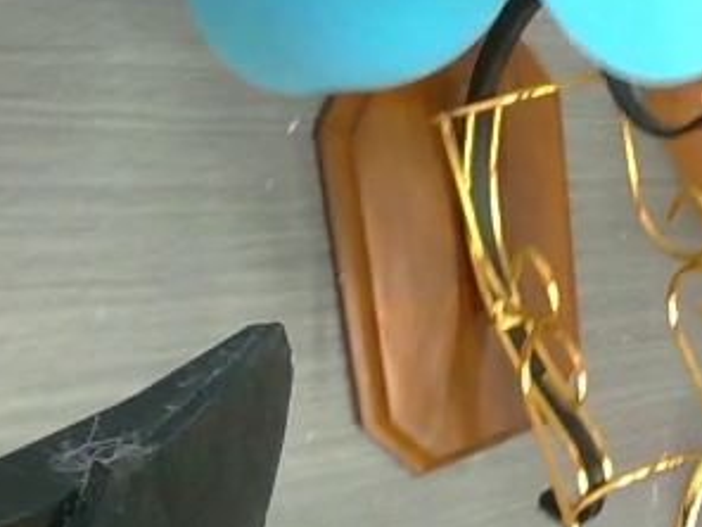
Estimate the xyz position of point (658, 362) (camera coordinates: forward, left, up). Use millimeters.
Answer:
(557, -190, -62)

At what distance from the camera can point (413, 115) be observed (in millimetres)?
435

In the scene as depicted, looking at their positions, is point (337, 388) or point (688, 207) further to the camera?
point (688, 207)

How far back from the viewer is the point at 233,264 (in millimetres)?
425

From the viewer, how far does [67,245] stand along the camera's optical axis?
393 mm

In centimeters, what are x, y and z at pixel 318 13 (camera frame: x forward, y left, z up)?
(25.4, 0.8, 6.8)

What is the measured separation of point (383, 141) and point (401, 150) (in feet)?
0.04

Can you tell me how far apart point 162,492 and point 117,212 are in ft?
1.02

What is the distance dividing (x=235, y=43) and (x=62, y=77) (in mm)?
119

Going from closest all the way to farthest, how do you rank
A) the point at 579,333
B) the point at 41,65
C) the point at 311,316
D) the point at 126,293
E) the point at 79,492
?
1. the point at 79,492
2. the point at 41,65
3. the point at 126,293
4. the point at 311,316
5. the point at 579,333

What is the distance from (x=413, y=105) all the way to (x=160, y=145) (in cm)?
11.5

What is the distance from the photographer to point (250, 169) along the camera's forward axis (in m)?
0.42

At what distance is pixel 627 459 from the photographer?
55.9 centimetres

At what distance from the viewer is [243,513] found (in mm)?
130

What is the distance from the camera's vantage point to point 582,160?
505 mm

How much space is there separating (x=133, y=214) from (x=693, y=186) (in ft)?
1.06

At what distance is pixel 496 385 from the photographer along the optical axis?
483mm

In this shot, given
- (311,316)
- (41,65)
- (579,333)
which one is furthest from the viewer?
(579,333)

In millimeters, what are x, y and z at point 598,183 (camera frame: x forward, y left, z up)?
(514, -140, 45)

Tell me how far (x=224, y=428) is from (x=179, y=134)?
0.30 meters

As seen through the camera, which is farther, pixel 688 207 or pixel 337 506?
pixel 688 207

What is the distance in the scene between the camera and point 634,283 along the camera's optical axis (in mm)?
539

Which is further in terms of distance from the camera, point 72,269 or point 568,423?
point 568,423
